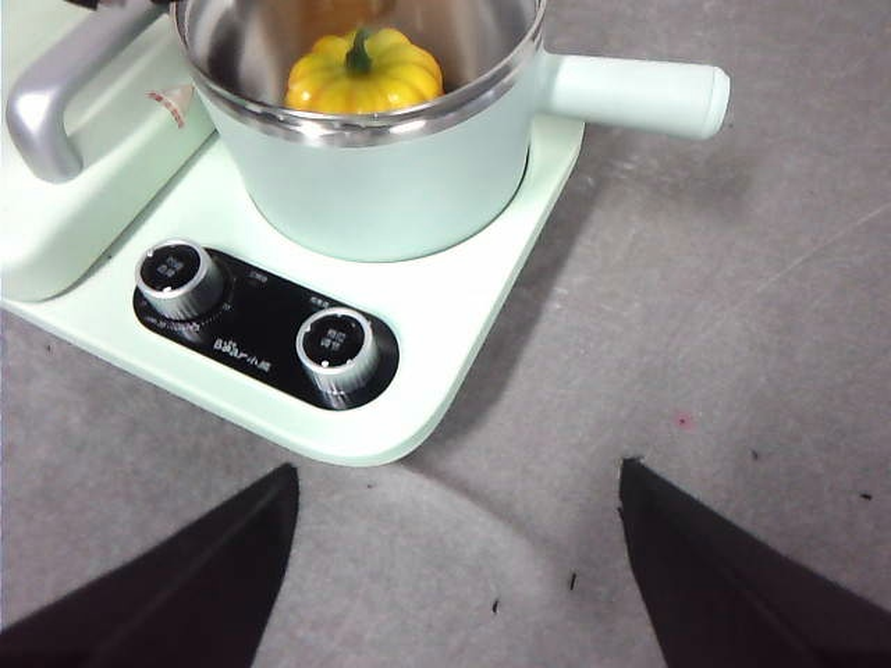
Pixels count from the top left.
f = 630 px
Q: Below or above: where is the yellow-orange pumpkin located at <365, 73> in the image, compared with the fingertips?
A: above
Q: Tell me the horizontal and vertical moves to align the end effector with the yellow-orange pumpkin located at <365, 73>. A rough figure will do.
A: left by 4 cm and up by 8 cm
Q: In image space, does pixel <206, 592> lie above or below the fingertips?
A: below
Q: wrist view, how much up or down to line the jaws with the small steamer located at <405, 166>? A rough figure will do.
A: up by 4 cm
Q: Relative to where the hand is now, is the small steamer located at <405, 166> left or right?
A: left
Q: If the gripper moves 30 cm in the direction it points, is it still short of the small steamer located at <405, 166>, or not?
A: no
